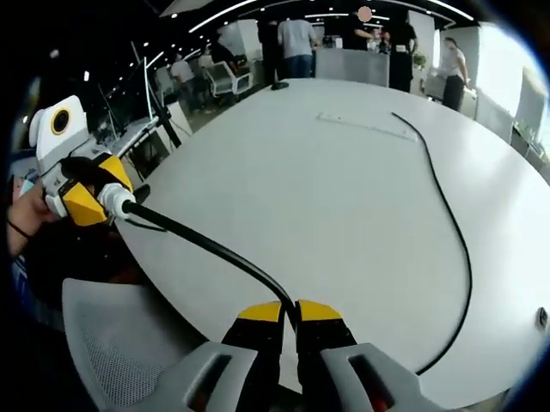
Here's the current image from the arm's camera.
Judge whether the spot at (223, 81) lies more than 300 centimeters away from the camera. No.
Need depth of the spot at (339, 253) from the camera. 23.8 centimeters.
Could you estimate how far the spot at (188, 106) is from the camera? 315.0 centimeters.
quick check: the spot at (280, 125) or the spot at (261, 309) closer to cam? The spot at (261, 309).
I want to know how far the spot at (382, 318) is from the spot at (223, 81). 284.5 centimeters.
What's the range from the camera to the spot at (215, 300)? 22.3 centimeters.
